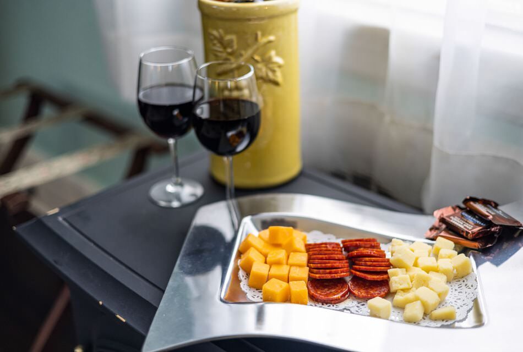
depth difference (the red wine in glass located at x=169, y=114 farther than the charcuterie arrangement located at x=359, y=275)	5.4 inches
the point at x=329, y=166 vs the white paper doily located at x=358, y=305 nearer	the white paper doily located at x=358, y=305
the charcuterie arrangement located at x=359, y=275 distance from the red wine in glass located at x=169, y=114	12.4 inches
